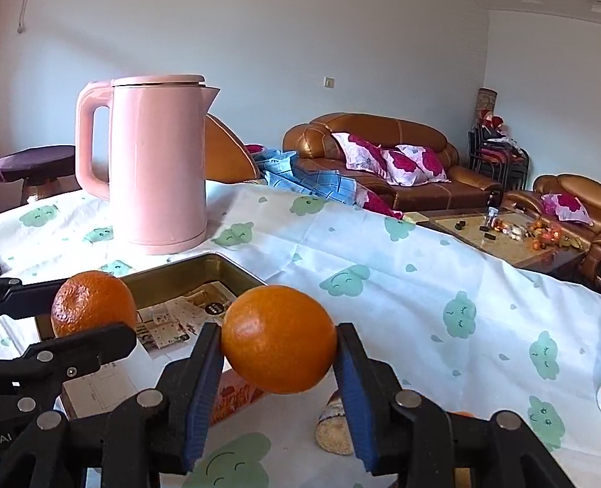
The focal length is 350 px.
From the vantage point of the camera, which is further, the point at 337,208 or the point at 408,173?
the point at 408,173

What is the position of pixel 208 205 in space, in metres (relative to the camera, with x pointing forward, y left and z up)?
(0.532, 0.146, 0.061)

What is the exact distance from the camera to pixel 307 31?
8.193ft

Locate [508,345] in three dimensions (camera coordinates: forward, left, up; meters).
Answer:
(0.331, -0.239, -0.114)

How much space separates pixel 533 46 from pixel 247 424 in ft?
15.93

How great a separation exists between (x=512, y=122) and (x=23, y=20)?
5.05 metres

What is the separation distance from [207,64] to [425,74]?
7.733 feet

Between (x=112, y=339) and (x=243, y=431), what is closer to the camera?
(x=112, y=339)

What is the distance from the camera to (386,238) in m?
0.44

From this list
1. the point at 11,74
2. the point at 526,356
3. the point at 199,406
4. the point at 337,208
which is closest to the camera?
the point at 199,406

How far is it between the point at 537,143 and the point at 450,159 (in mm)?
1314

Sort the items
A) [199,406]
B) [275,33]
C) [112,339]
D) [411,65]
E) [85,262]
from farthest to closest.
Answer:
[411,65]
[275,33]
[85,262]
[112,339]
[199,406]

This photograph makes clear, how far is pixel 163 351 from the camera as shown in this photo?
26.8cm

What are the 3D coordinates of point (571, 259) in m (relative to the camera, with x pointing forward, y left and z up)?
(1.569, -1.603, -0.092)

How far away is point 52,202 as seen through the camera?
1.488ft

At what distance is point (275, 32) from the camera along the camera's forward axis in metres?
2.38

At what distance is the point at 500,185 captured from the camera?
3142 mm

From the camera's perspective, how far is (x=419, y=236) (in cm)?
43.3

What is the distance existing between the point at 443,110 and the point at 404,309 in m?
3.94

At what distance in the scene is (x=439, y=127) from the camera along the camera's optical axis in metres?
3.65

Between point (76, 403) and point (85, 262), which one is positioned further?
point (85, 262)

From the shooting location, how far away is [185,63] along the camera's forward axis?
2.16m

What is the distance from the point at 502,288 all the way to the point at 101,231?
1.814 ft
